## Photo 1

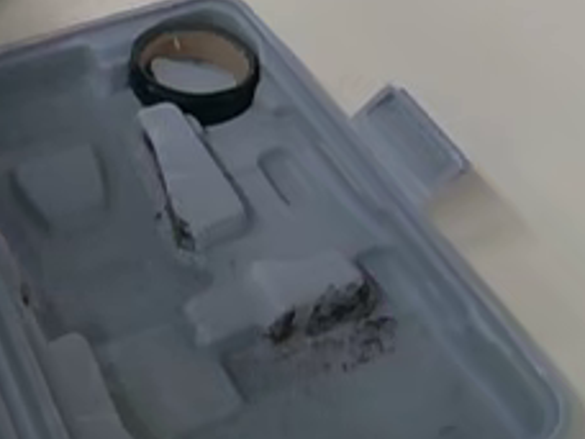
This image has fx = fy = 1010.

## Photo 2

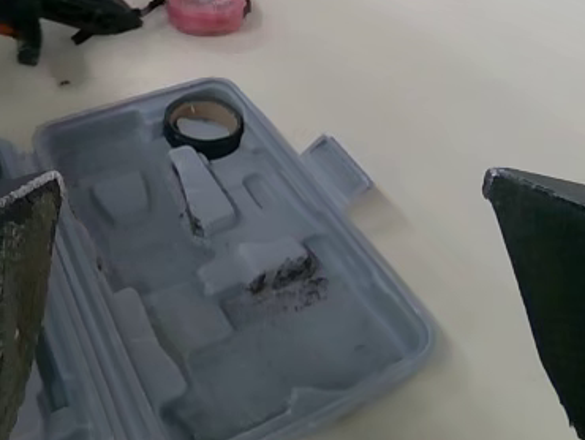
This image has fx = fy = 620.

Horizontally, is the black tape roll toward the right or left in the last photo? Left
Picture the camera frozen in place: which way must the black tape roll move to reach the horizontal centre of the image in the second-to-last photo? Right
